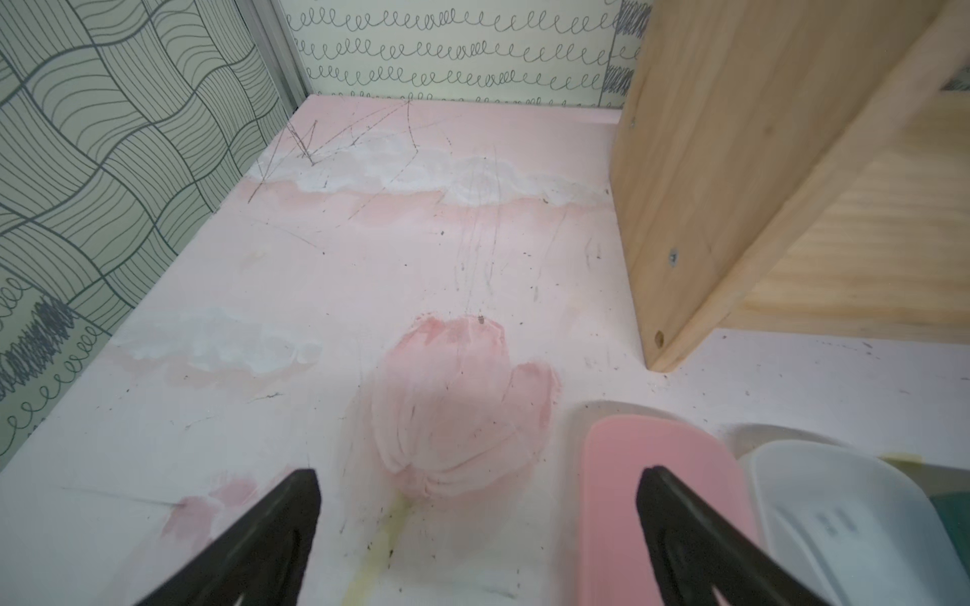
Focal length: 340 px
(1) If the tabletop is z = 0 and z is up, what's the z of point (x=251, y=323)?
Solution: 0mm
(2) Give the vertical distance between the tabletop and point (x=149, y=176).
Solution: 24mm
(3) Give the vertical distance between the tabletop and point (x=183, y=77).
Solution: 62mm
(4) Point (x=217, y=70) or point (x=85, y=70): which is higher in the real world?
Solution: Point (x=85, y=70)
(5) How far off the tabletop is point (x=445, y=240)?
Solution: 0mm
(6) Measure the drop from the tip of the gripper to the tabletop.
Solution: 93mm
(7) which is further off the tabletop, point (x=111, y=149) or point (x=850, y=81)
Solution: Point (x=850, y=81)
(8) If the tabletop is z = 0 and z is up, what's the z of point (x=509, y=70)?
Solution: 19mm
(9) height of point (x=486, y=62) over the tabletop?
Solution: 25mm
